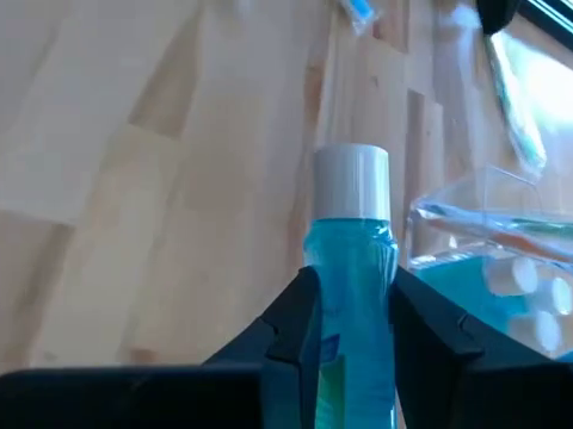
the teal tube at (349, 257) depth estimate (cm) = 8.4
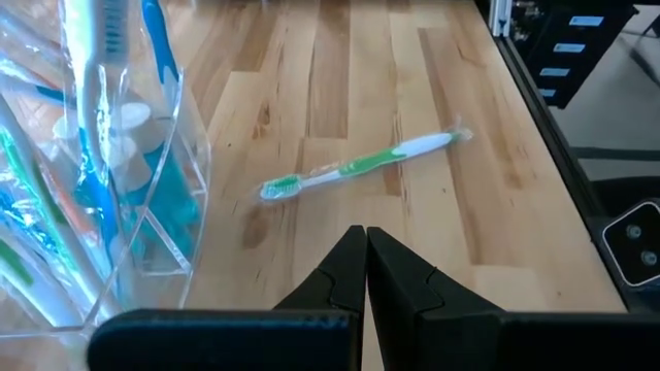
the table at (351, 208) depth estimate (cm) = 26.3
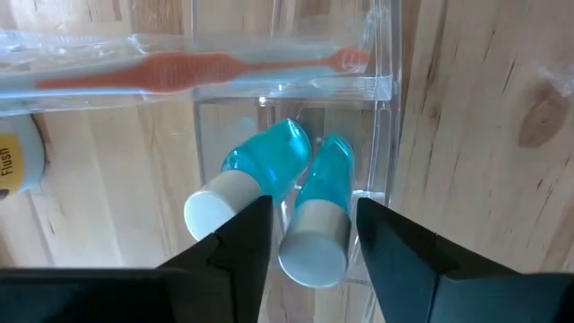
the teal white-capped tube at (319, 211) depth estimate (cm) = 9.5
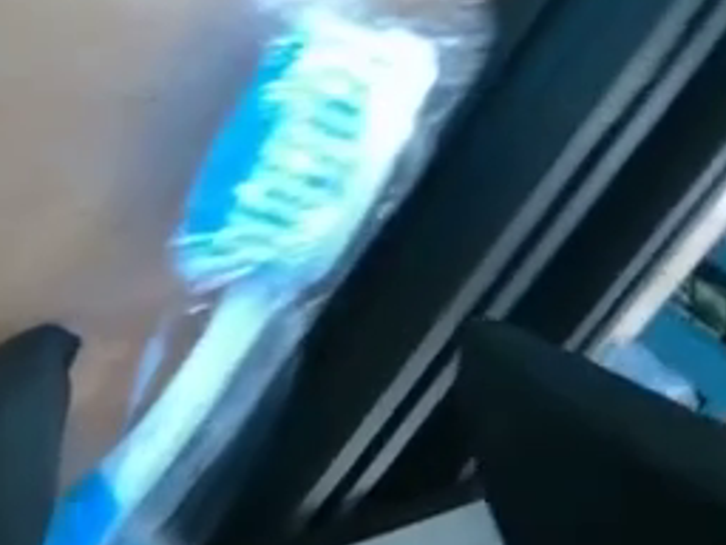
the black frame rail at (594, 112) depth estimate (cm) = 13.5
